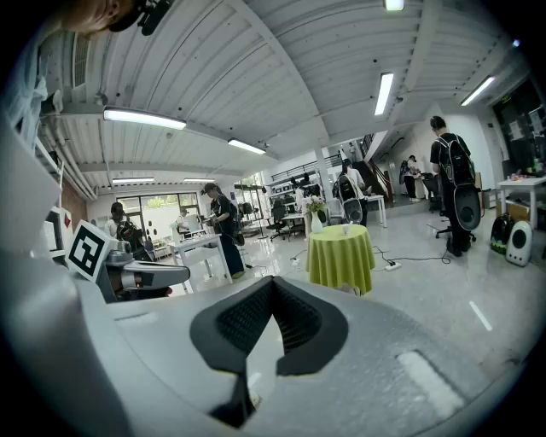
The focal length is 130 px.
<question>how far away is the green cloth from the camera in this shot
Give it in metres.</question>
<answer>0.8 meters</answer>
